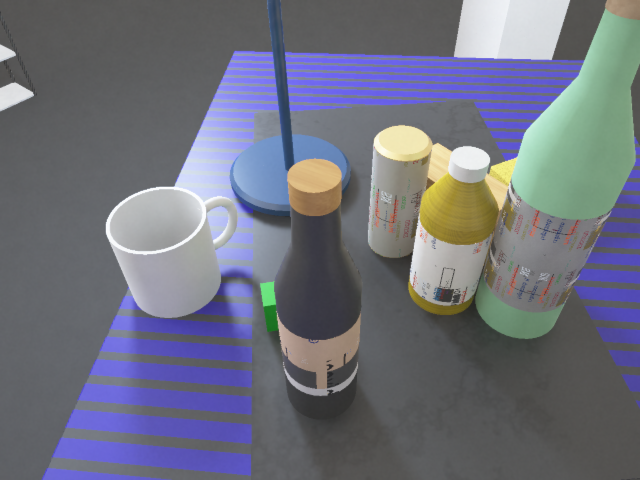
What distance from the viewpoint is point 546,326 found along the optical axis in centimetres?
48.1

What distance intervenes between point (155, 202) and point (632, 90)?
213.4cm

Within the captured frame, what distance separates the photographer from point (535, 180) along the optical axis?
0.379 meters

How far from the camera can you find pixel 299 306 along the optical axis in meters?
0.338

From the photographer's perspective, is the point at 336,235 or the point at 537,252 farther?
the point at 537,252

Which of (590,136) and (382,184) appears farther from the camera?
(382,184)

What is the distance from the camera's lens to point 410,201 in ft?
1.648

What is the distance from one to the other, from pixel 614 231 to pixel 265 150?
41.5cm

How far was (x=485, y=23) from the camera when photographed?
1551mm

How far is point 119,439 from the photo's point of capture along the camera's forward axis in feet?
1.410

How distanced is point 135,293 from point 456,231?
29.9cm

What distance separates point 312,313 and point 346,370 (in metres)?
0.082

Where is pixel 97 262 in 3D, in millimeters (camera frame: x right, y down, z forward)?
(-618, 63, 1479)

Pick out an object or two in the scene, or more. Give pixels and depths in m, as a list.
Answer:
- can (397, 189): 0.491 m
- mug (176, 267): 0.469 m

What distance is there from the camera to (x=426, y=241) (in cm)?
45.9

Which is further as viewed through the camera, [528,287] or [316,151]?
[316,151]

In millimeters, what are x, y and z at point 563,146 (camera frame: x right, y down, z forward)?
(163, -63, 356)

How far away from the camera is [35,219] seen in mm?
1608
